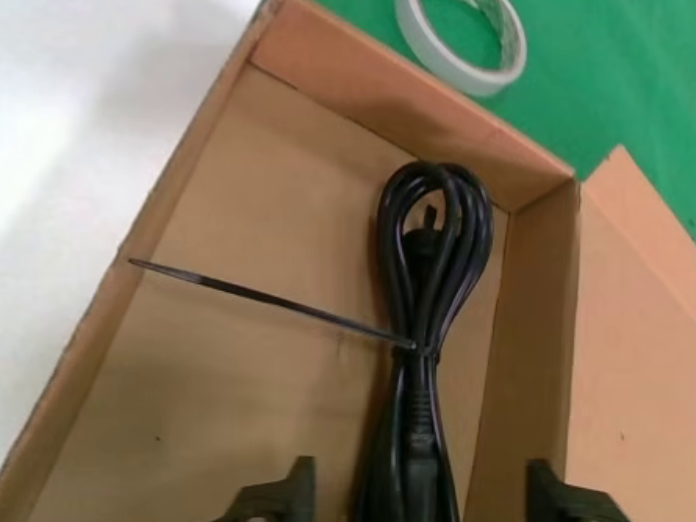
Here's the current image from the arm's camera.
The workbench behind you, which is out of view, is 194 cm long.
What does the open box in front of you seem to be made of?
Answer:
Cardboard
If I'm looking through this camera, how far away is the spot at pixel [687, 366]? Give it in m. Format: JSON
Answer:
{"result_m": 0.366}
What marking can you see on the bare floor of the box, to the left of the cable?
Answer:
A small dark speck
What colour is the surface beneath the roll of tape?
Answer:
The surface beneath the roll of tape is green.
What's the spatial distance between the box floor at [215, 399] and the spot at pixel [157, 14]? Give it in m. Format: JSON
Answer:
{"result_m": 0.177}
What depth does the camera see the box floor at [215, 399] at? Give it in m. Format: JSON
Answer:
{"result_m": 0.244}
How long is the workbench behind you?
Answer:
194 cm
